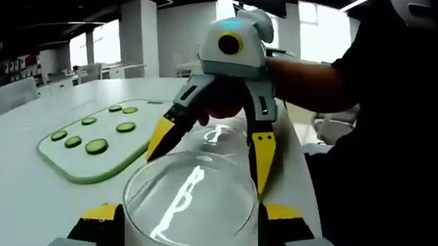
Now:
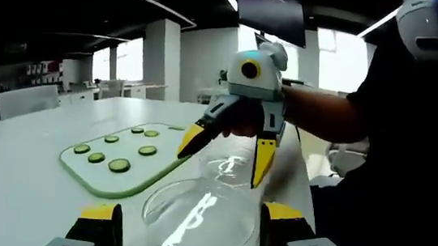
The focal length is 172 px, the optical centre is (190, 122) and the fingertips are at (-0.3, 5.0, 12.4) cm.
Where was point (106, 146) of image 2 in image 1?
[83, 129]
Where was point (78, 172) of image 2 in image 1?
[54, 160]
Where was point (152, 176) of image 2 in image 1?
[131, 153]
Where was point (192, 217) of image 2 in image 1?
[180, 197]
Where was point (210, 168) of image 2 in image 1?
[194, 139]
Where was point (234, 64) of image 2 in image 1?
[208, 38]
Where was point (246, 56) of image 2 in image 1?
[224, 27]
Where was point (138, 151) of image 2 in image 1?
[116, 129]
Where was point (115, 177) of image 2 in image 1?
[92, 160]
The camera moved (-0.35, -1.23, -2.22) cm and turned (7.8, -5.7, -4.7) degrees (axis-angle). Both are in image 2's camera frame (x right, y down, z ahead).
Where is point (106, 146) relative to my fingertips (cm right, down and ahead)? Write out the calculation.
Match in image 1: (83, 129)
Lens distortion: too large to triangulate
Depth by eye ≈ 29.8 cm
Right of the camera ≈ -16.0 cm
Down from the camera ≈ 4.7 cm
From the fingertips = (right, down, depth) - fingertips = (-16.0, 4.7, 29.8) - (-0.3, 5.0, 12.4) = (-15.7, -0.3, 17.4) cm
Between the fingers? no
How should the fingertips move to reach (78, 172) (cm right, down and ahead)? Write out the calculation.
Match in image 1: (54, 160)
Lens distortion: too large to triangulate
Depth by eye ≈ 20.1 cm
Right of the camera ≈ -16.2 cm
Down from the camera ≈ 7.3 cm
From the fingertips = (right, down, depth) - fingertips = (-16.2, 7.3, 20.1) - (-0.3, 5.0, 12.4) = (-15.9, 2.3, 7.7) cm
Between the fingers? no
